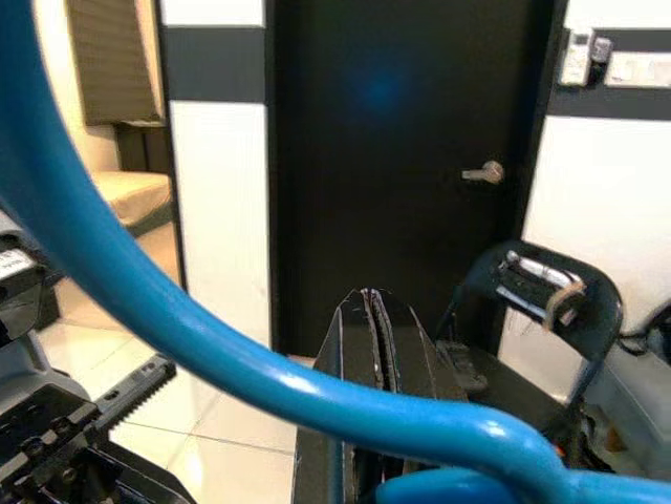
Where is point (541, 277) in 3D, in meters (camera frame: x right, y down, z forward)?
(0.467, 0.074, 0.960)

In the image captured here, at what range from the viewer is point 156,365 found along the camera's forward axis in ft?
0.867

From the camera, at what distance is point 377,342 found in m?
0.080

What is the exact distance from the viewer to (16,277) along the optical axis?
190 mm

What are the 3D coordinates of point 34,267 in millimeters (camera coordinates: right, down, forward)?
(-140, 10, 196)

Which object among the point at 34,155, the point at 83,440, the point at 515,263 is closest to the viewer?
the point at 34,155

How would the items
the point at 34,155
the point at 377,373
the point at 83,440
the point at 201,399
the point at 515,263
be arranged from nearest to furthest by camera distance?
the point at 34,155, the point at 377,373, the point at 83,440, the point at 515,263, the point at 201,399

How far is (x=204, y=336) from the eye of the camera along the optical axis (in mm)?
54

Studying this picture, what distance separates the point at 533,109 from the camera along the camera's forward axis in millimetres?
1186

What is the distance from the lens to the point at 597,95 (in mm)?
1120

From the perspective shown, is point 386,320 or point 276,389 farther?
point 386,320

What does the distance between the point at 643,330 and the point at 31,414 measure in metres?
1.490

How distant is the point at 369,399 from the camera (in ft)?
0.182

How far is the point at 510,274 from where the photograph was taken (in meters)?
1.018

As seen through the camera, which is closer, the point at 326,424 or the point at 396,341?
the point at 326,424

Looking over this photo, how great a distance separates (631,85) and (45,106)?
1376mm

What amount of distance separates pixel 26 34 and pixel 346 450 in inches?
3.04

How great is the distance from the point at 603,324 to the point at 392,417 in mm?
1001

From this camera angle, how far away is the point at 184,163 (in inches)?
55.02

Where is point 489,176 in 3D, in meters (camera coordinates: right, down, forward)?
(0.468, -0.208, 1.293)

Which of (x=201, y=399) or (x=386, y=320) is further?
(x=201, y=399)

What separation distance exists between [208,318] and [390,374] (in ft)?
0.112

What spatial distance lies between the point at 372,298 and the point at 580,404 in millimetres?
996
